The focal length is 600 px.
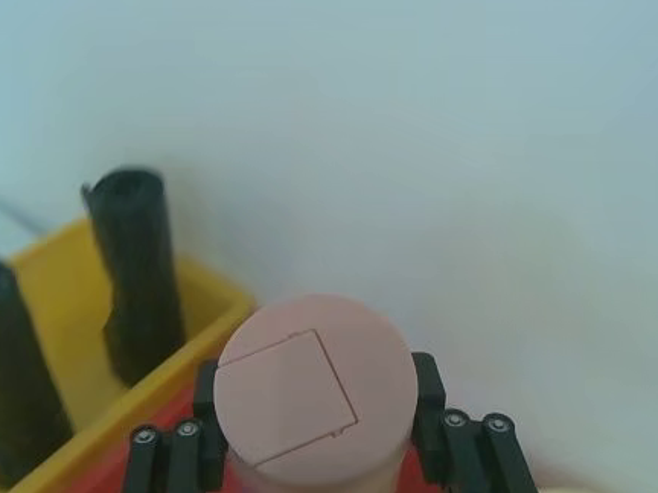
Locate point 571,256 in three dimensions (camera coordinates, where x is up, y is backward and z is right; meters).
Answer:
(-0.004, -0.261, 0.103)

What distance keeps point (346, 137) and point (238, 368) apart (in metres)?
0.180

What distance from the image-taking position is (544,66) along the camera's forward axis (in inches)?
9.17

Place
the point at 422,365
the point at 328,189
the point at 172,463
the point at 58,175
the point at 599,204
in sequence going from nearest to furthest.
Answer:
the point at 172,463
the point at 422,365
the point at 599,204
the point at 328,189
the point at 58,175

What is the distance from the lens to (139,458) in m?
0.138

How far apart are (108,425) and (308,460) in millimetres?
216

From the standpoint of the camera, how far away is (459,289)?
30.8 cm

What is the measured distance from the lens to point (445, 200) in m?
0.287

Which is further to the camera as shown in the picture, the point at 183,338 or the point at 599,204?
the point at 183,338

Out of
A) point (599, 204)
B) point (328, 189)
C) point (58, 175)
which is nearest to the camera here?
point (599, 204)

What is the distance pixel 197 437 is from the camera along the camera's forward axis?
0.465 feet

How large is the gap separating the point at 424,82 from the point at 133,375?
268 mm

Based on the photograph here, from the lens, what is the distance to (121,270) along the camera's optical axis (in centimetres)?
34.6

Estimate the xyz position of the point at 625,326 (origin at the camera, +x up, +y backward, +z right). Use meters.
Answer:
(-0.034, -0.260, 0.126)

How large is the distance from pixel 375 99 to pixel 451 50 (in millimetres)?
45

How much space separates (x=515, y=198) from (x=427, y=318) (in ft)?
0.306

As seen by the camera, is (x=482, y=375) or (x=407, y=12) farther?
(x=482, y=375)

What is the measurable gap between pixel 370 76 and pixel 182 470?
20.2cm

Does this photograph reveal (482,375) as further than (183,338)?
No

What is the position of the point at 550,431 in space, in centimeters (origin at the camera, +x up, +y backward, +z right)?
(-9.6, -31.1, 11.4)

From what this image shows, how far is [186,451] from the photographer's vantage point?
5.46 inches

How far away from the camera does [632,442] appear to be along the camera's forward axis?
11.17 inches

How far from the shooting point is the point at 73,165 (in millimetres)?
484
